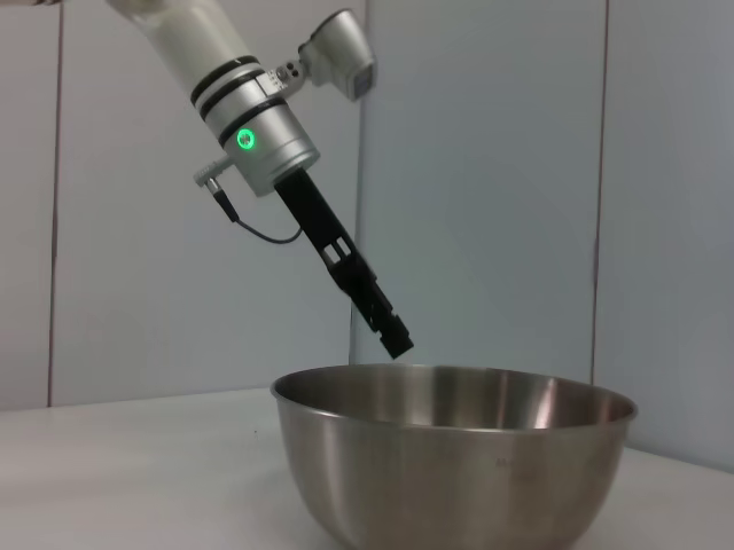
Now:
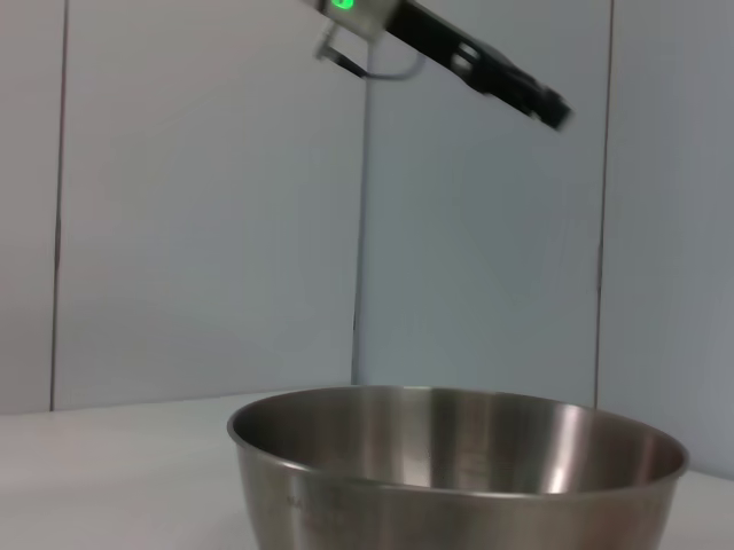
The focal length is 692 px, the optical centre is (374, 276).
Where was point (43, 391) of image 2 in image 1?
[40, 387]
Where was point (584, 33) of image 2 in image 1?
[579, 28]
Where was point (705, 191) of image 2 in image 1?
[700, 185]
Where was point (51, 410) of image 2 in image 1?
[50, 406]
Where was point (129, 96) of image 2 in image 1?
[124, 92]
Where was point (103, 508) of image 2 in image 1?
[102, 502]
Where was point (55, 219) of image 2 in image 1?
[52, 215]
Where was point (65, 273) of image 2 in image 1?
[62, 269]
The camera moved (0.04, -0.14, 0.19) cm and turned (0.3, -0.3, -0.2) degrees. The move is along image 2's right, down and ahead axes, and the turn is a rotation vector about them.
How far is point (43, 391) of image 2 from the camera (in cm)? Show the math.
In image 1: (40, 387)
Lens distortion: small
Without the rotation = (40, 387) rotated by (-0.3, 0.3, 0.2) degrees = (44, 389)
Disparity in y = 389 - 391 = -2 px, too small to triangulate
Depth by eye ~ 75.7 cm
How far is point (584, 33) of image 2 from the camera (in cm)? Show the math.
In image 1: (579, 28)
Lens distortion: small
Without the rotation = (579, 28) rotated by (-0.3, 0.3, 0.2) degrees = (583, 32)
Disparity in x = 583 - 584 = -1 px, too small to triangulate
Depth by eye ~ 72.7 cm
